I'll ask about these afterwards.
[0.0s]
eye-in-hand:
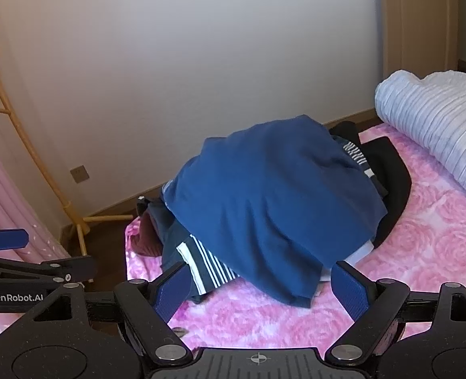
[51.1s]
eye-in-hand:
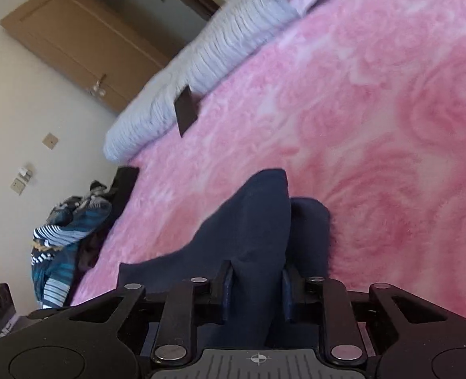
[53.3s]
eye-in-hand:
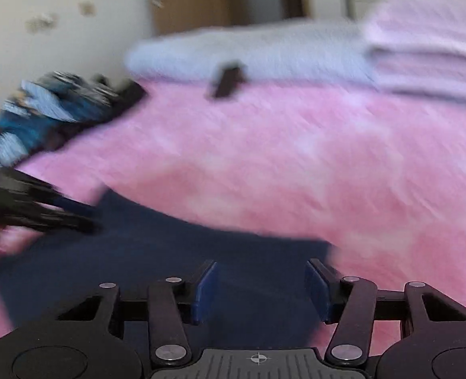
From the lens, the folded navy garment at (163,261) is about 23.5 cm away.
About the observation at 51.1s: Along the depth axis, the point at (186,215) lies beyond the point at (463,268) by 31.5 cm.
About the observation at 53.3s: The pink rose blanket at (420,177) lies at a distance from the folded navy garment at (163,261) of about 27.4 cm.
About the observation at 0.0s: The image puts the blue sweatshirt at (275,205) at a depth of 50.6 cm.
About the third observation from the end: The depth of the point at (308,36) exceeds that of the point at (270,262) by 87.3 cm.
